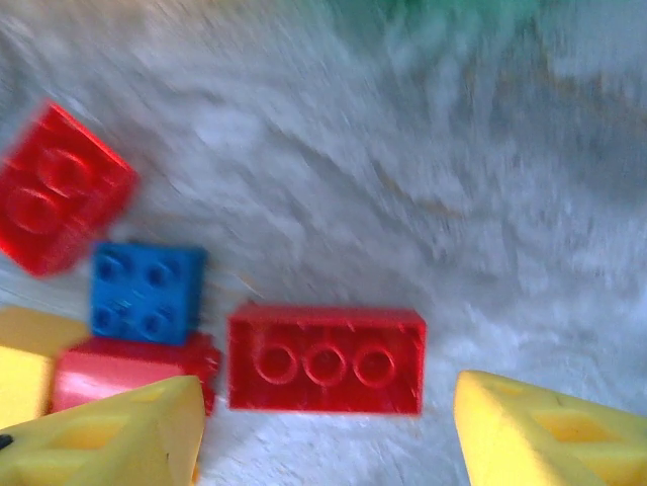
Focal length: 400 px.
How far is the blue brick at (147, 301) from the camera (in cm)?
13.2
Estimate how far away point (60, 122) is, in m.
0.123
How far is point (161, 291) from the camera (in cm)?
12.8
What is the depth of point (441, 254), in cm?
14.7
